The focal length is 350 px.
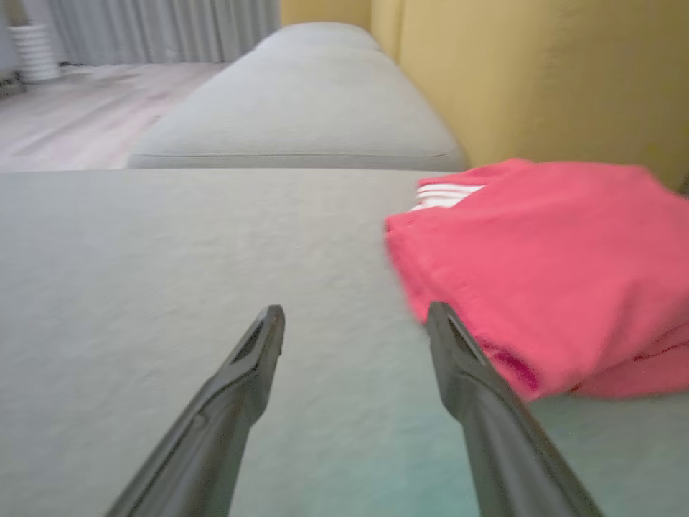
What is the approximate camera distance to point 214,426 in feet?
0.216

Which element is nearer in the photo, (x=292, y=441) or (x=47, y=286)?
(x=292, y=441)

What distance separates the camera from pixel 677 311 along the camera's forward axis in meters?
0.144

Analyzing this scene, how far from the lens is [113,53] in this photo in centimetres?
319.9

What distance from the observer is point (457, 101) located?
0.690 m

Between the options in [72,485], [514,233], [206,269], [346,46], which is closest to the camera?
[72,485]

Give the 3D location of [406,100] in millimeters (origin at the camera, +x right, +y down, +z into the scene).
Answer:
(123, -311, 723)

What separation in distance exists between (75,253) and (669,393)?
14.15 inches

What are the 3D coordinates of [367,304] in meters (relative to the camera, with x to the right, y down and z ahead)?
(0.014, 0.027, 0.203)

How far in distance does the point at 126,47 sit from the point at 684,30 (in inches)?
154.73

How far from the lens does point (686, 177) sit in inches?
20.22

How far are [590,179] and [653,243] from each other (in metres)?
0.068

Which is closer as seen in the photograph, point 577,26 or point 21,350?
point 21,350

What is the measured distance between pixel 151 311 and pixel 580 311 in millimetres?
214

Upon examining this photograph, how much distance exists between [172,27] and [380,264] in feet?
12.438

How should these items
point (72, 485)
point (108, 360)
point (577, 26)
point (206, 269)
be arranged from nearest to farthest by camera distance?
point (72, 485) → point (108, 360) → point (206, 269) → point (577, 26)

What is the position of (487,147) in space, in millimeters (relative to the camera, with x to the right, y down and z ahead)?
(222, -171, 558)

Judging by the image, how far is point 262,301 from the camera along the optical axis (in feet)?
0.664

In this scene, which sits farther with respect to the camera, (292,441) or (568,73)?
(568,73)

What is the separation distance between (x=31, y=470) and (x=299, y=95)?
676 mm

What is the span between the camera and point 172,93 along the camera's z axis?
7.579 feet

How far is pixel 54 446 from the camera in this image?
0.455ft

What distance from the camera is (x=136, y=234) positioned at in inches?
10.15
